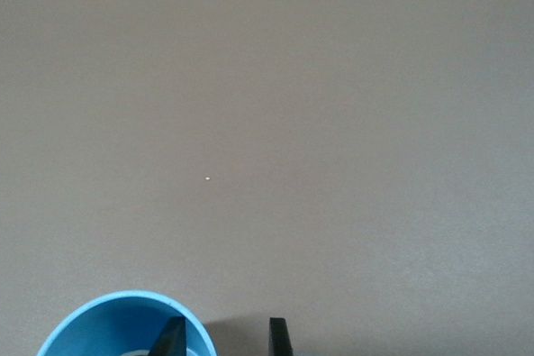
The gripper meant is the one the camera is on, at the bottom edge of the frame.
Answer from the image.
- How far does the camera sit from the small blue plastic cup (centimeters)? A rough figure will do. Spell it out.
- sixteen centimetres
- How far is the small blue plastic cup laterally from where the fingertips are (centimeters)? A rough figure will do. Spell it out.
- left by five centimetres
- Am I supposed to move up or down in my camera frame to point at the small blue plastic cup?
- up
